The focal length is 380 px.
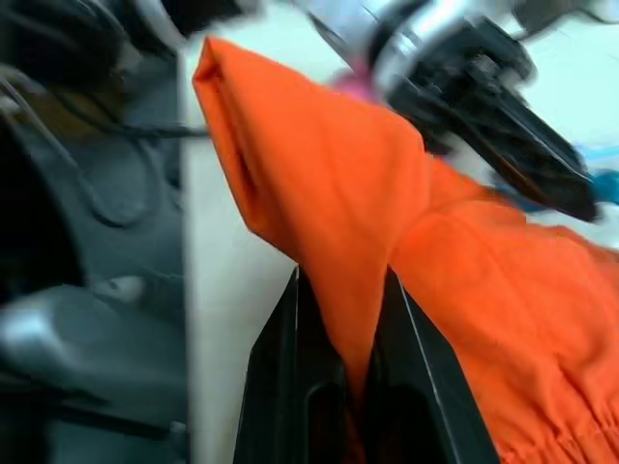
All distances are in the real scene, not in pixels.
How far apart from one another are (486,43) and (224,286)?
174 millimetres

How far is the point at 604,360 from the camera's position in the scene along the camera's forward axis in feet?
0.322

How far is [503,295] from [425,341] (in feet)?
0.172

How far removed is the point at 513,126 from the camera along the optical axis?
148 millimetres

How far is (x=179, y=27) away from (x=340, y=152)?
22.0cm

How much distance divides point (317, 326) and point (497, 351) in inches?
2.20

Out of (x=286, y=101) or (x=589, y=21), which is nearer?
(x=286, y=101)

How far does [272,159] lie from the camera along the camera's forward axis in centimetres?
7.1

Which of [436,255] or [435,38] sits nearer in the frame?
[436,255]

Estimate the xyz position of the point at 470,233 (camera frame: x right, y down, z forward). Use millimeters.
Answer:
(49, 1, 112)

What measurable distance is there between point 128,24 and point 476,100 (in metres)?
0.206

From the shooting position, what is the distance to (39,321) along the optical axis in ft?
1.073

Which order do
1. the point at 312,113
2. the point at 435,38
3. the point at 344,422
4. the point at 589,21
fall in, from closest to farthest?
1. the point at 344,422
2. the point at 312,113
3. the point at 435,38
4. the point at 589,21

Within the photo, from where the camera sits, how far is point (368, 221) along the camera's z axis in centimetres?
7.4

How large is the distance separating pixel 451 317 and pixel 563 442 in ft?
0.115

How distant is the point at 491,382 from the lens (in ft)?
0.297

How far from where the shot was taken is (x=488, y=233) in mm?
116

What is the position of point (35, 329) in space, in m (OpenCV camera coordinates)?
(-0.231, 0.084, 0.324)

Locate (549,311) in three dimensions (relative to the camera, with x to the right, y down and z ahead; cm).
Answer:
(6.7, 2.2, 10.4)

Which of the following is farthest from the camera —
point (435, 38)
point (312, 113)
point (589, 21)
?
point (589, 21)

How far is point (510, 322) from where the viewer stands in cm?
9.7

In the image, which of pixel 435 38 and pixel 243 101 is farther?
pixel 435 38

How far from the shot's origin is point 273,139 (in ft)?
0.238
